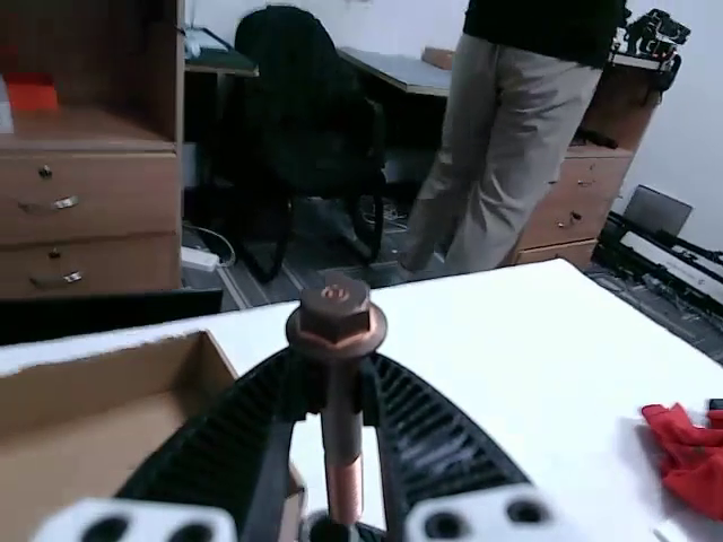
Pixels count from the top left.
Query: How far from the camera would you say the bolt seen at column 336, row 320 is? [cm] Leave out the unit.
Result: 10.7
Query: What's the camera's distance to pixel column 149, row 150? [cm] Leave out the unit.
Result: 90.2
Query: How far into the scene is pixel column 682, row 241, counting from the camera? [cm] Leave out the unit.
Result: 178.9
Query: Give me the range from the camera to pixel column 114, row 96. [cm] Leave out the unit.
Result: 102.9
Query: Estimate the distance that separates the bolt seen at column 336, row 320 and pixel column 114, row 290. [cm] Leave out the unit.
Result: 100.3
